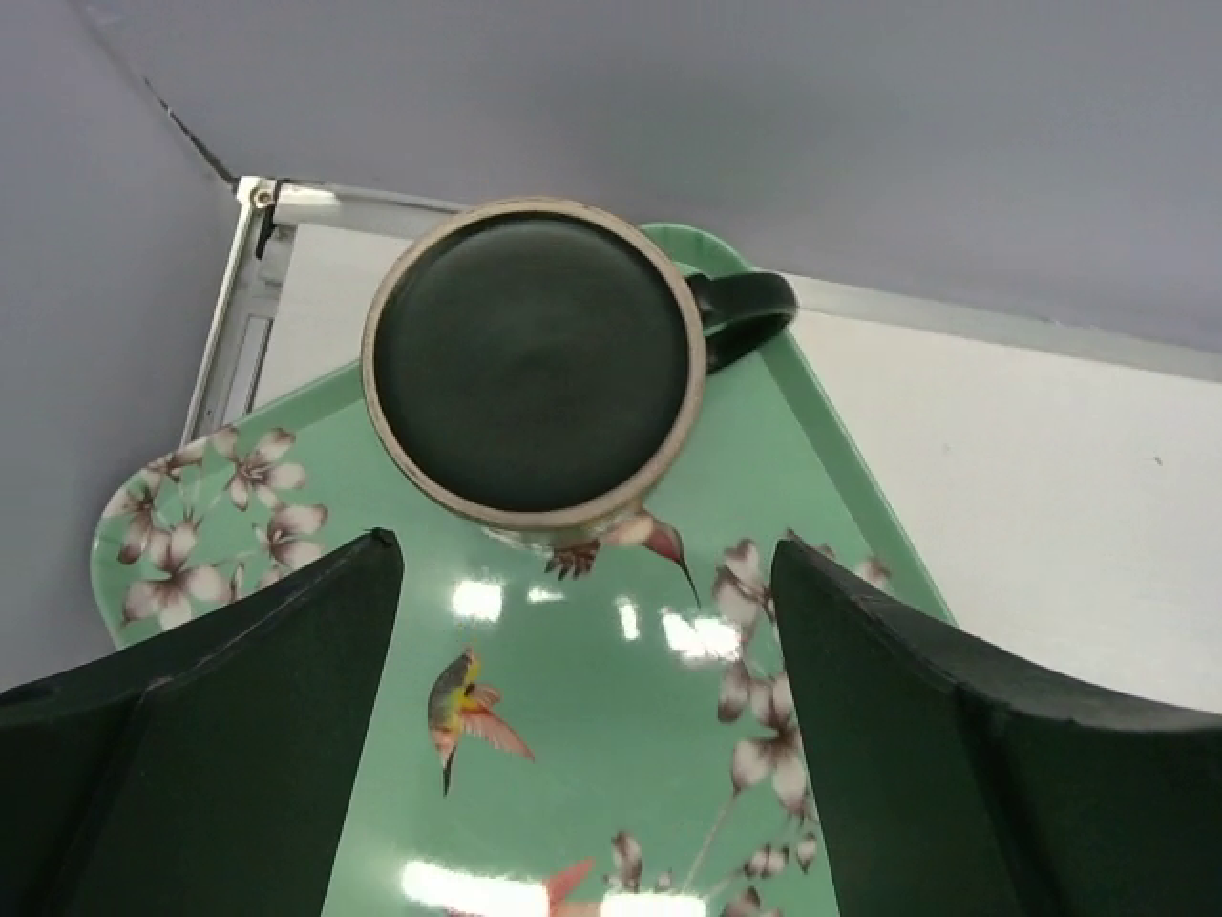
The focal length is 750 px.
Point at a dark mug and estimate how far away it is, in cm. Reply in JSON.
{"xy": [541, 348], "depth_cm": 22.1}
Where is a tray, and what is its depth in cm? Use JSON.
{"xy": [625, 765], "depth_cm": 31.0}
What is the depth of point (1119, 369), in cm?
34.8
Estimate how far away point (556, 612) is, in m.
0.318
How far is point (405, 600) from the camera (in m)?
0.317
